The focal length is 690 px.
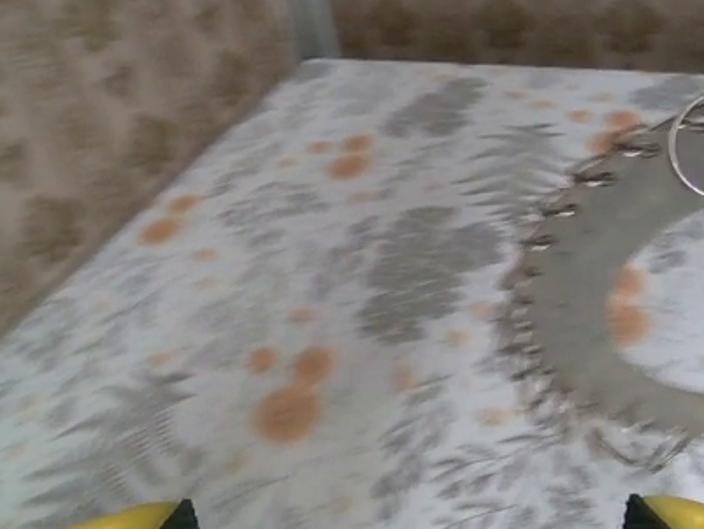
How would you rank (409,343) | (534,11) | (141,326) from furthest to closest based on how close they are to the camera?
1. (534,11)
2. (141,326)
3. (409,343)

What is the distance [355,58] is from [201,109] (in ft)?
0.775

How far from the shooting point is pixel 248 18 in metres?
0.818

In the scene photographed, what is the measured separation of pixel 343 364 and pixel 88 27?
16.04 inches

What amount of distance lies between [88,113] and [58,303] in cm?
18.5

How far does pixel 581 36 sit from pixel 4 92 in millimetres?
568

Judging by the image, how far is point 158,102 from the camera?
724 millimetres

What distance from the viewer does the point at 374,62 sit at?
81.3 cm

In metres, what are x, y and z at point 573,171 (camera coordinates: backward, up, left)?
(-0.567, 0.078, -0.186)

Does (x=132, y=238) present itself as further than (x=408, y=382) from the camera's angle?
Yes

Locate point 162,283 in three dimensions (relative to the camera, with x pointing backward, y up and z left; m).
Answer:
(-0.575, -0.016, 0.156)

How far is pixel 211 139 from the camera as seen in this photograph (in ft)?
2.581

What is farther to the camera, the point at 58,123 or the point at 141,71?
the point at 141,71

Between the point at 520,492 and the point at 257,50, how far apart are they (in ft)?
2.127

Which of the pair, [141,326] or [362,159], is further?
[362,159]

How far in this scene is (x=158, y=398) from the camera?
0.476 m

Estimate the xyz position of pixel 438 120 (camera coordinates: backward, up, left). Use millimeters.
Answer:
(-680, 143, -86)

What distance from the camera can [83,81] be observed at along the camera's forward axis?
25.30 inches

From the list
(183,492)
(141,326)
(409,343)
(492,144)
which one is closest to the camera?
(183,492)

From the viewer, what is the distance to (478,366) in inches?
17.06

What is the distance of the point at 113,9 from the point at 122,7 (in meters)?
0.011

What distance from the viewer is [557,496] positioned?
1.161 feet

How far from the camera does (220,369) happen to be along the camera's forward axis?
484 millimetres
